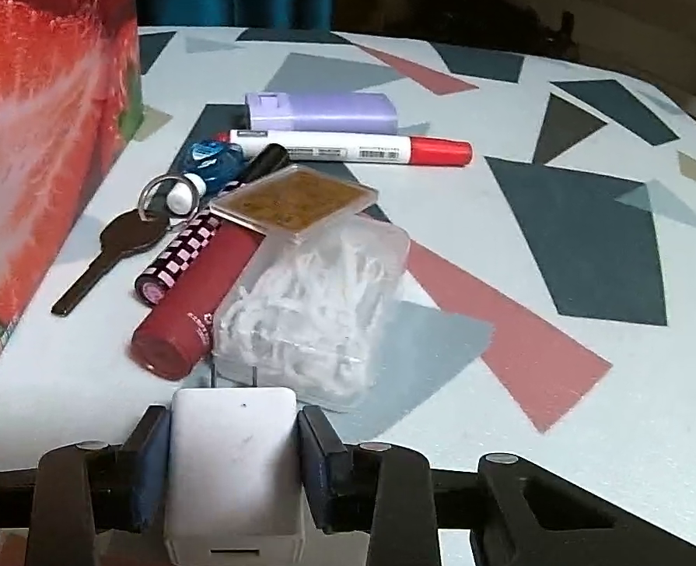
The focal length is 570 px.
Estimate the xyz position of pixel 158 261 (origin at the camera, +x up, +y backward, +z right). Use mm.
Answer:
(9, -224, -75)

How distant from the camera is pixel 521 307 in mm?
254

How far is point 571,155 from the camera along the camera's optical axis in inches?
15.28

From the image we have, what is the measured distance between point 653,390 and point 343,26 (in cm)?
93.2

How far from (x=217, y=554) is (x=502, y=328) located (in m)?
0.160

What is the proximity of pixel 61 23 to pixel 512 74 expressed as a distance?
422 mm

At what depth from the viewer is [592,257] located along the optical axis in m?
0.292

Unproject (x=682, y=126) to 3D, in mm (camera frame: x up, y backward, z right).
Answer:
(148, -488, 335)

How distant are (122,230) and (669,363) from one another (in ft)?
0.863

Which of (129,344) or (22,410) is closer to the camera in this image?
(22,410)

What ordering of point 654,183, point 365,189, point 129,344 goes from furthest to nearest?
point 654,183, point 365,189, point 129,344

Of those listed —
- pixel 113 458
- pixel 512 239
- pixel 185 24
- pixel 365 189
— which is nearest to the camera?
pixel 113 458

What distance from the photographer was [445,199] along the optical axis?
31.6cm

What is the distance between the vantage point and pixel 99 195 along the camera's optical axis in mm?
286

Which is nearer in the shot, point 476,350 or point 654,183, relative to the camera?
point 476,350

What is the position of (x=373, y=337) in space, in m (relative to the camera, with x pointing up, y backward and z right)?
(-0.020, -0.213, 0.010)

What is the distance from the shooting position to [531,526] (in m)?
0.071

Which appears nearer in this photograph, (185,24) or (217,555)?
(217,555)

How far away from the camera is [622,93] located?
0.527 m

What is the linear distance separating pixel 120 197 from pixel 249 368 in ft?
0.481

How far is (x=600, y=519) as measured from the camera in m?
0.073

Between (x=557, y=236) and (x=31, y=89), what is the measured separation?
265 millimetres

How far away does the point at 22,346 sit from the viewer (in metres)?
0.201
